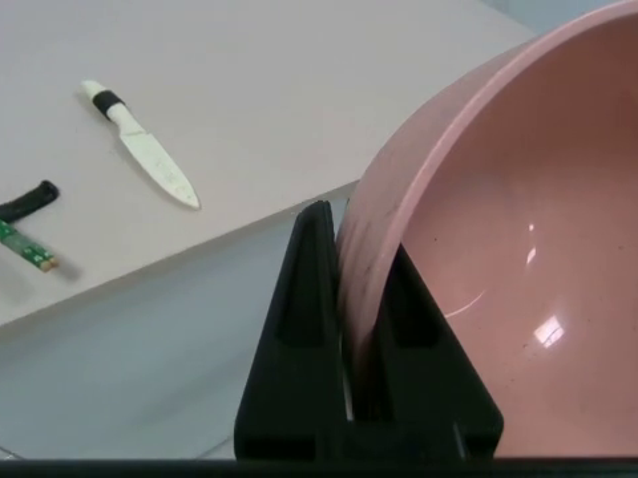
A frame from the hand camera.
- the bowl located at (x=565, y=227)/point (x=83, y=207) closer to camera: bowl located at (x=565, y=227)
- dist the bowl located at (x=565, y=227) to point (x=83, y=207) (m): 0.363
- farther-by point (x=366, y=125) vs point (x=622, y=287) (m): 0.344
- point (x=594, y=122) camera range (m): 0.137
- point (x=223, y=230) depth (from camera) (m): 0.370
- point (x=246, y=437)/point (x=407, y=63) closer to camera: point (x=246, y=437)
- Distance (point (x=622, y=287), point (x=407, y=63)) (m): 0.538
